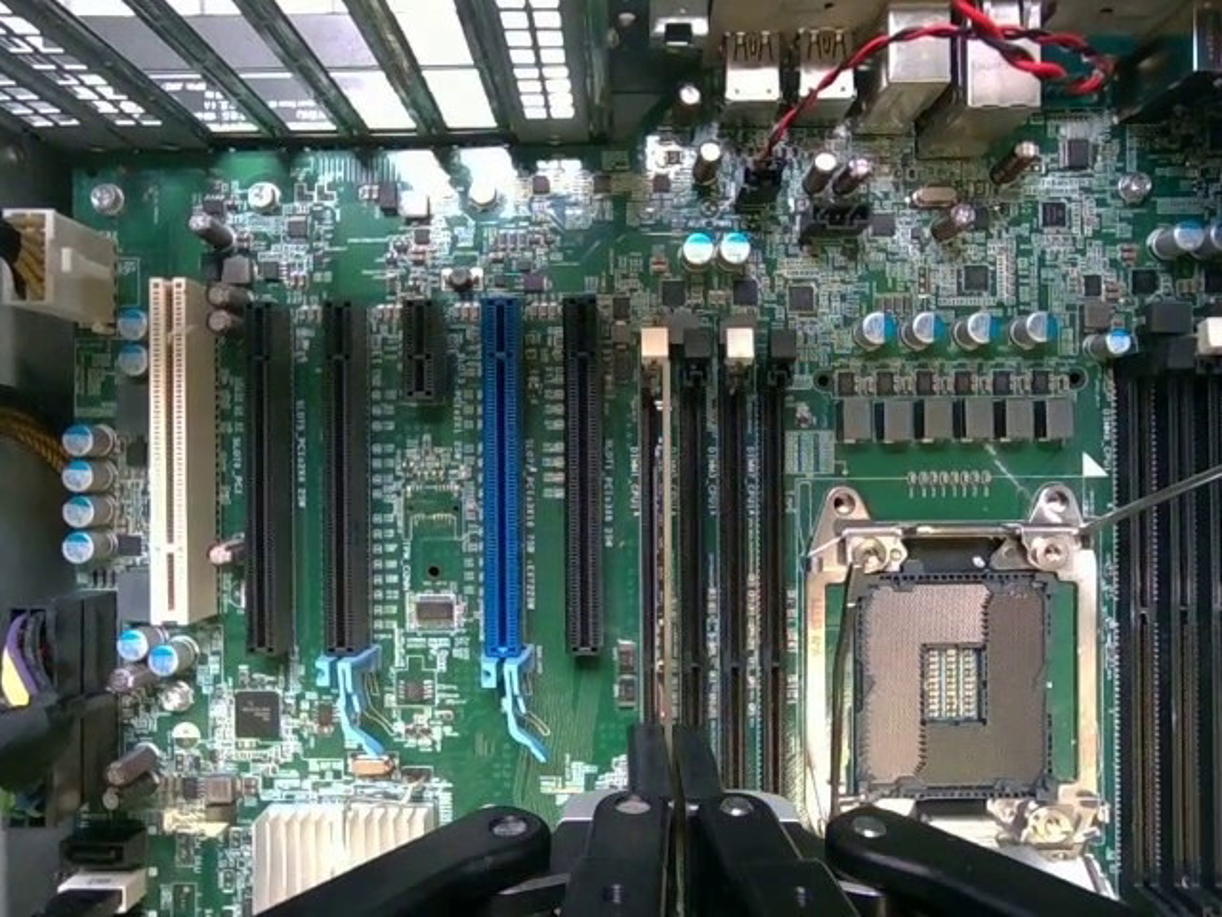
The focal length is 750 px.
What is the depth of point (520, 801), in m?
0.197
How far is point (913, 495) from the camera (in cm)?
19.6
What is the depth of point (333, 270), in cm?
19.8
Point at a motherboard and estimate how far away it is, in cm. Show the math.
Pixel: (489, 459)
Edges: (78, 527), (1114, 497)
Span in the image = √((1114 - 78)² + (527 - 497)²) = 1036 px
True span ≈ 27.0 cm
Distance from the camera = focal length · true span / span in the image = 750 · 27.0 / 1036 = 19.5 cm
